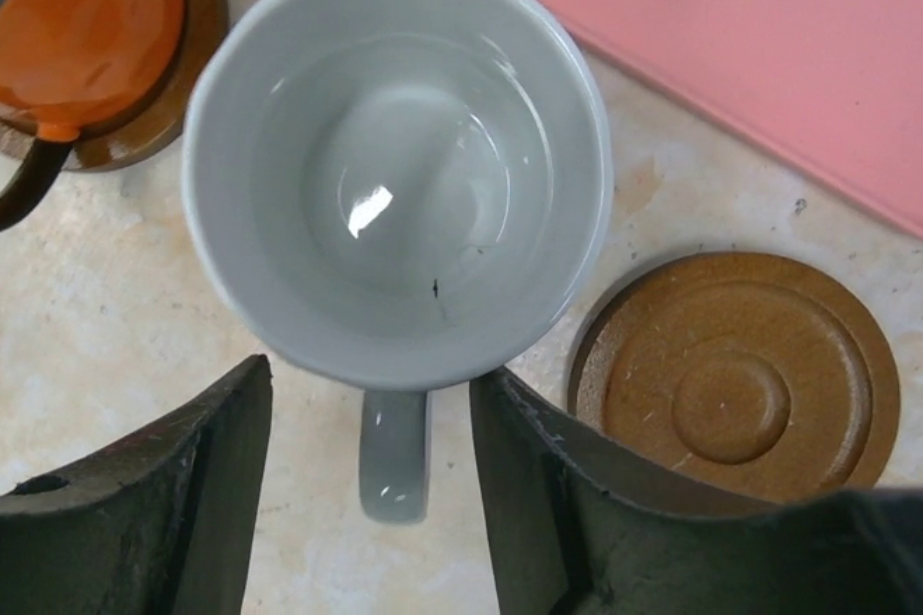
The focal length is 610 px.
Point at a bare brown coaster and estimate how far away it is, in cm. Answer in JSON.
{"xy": [736, 378], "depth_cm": 21.0}
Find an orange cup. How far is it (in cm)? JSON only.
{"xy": [4, 14], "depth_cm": 12.8}
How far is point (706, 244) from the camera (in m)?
0.213
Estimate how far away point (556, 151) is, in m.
0.126
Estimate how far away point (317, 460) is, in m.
0.228
